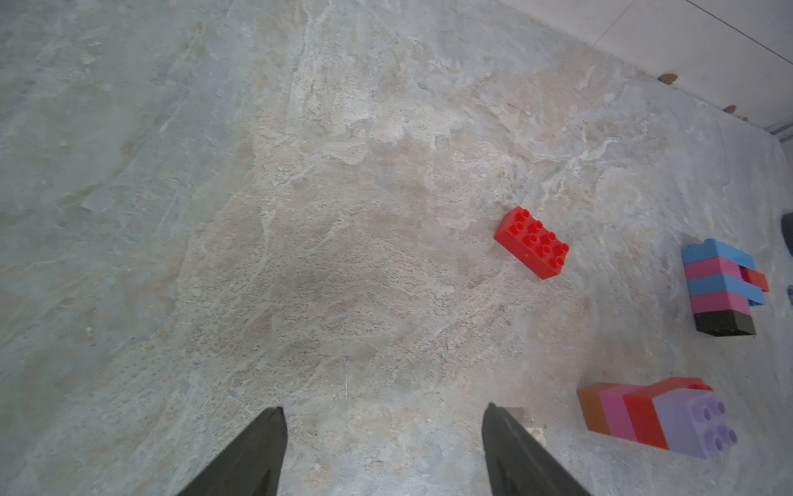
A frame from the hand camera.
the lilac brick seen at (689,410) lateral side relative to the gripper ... right
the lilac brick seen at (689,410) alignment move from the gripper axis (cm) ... right by 19.1, down by 6.8
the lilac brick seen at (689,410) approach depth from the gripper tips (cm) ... 5.2
